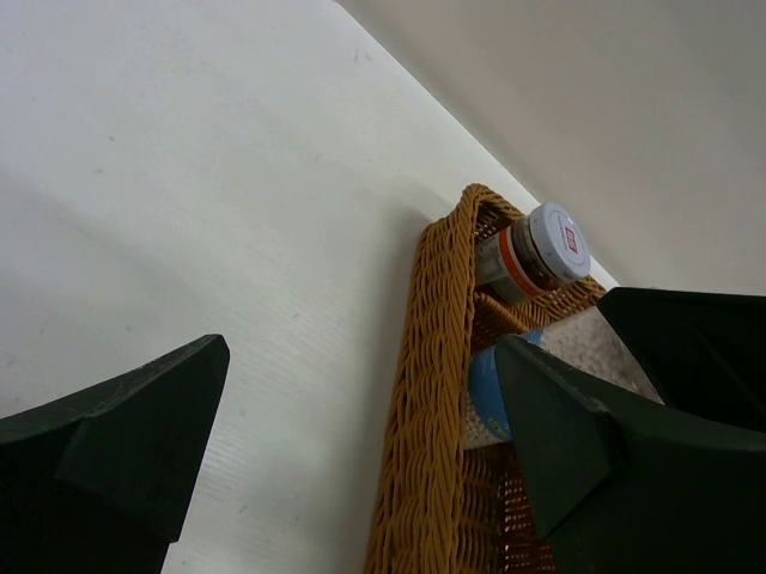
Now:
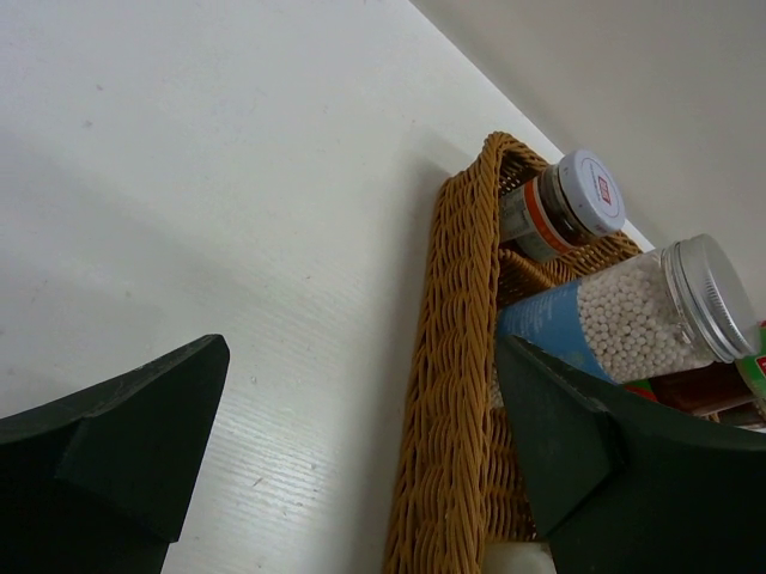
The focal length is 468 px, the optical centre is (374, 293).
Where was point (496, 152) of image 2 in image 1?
[473, 202]
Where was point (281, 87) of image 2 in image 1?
[276, 138]
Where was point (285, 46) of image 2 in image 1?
[280, 100]
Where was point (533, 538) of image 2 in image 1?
[505, 569]
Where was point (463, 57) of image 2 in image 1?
[445, 112]
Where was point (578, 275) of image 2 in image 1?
[551, 317]
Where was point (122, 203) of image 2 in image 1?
[126, 244]
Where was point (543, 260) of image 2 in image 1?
[517, 302]
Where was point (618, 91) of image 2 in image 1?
[587, 146]
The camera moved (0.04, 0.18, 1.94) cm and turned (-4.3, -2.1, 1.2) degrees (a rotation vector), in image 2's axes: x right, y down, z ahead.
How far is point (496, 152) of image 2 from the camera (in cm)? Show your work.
Match in image 1: (473, 202)
Lens distortion: small
Without the rotation = (473, 202) rotated by (4.3, 2.1, -1.2) degrees = (491, 162)
Shift in y = 162 − 152 = 10 px
Pixels from centre = 162 − 293 = -131 px
Depth = (focal length × move down − pixels from centre × move ahead) / shift = (468 × 0.18 − (-131) × 1.94) / 10 = (84.24 − (-254.14)) / 10 = 338.38 / 10 = 33.8 cm
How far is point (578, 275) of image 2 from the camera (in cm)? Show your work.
Match in image 1: (551, 317)
Lens distortion: small
Without the rotation = (551, 317) rotated by (4.3, 2.1, -1.2) degrees = (571, 278)
Shift in x = 571 − 578 = -7 px, too small to triangulate
Depth by eye ≈ 44.9 cm
